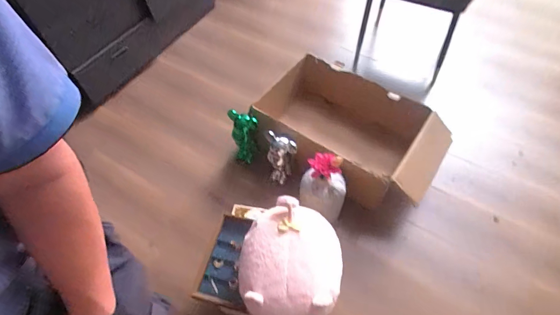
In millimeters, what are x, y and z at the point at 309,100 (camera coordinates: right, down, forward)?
(137, -266, 1579)

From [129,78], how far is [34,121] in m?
1.498

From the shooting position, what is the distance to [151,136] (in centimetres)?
158.2

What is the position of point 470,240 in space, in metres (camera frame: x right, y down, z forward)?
(0.732, 0.317, 1.294)

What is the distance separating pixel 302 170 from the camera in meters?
1.298

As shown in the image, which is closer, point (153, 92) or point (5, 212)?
point (5, 212)

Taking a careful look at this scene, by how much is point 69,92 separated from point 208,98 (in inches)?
52.06

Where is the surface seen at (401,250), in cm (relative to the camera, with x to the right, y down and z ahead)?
(45.1, 34.6, 124.9)

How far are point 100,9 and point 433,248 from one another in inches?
66.78

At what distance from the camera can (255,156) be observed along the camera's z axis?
142.6cm

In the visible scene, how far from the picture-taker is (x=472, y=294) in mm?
1192

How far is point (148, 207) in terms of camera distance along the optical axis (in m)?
1.437

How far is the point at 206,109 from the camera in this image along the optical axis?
1602mm

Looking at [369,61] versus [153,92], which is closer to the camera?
[153,92]

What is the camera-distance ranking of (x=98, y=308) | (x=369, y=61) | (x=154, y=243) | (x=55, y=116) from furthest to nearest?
(x=369, y=61), (x=154, y=243), (x=98, y=308), (x=55, y=116)

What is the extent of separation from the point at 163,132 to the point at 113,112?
0.258 metres

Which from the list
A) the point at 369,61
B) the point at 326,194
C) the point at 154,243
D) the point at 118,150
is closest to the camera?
the point at 326,194

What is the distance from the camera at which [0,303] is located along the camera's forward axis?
1.072 ft

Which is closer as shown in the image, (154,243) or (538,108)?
(154,243)

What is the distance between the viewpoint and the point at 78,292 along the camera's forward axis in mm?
350

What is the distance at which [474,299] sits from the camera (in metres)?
1.186

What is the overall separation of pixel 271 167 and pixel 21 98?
1.172m

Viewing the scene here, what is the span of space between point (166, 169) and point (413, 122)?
1.090 meters
